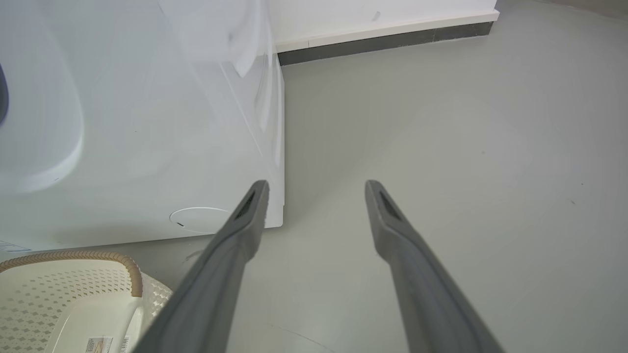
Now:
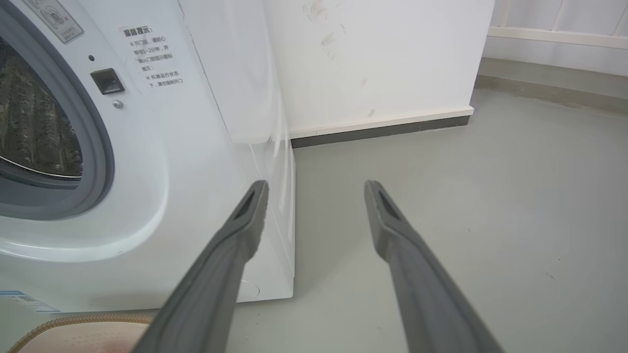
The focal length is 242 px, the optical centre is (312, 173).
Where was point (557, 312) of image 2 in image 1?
[573, 241]
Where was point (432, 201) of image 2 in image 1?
[442, 122]
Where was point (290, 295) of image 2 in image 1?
[280, 224]
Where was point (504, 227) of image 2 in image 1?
[522, 151]
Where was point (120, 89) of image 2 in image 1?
out of view
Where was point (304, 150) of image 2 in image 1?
[294, 68]
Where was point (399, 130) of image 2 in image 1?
[407, 40]
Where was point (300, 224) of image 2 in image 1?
[290, 151]
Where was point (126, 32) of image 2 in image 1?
out of view
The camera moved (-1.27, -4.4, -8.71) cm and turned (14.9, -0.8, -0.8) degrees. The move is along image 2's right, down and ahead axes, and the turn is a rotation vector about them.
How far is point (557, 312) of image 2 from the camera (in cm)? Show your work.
Same point in image 1: (573, 241)
Lens distortion: too large to triangulate
Estimated depth ≈ 43.4 cm
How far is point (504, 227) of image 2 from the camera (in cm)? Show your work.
Same point in image 1: (522, 151)
Lens distortion: too large to triangulate
Estimated depth ≈ 59.4 cm
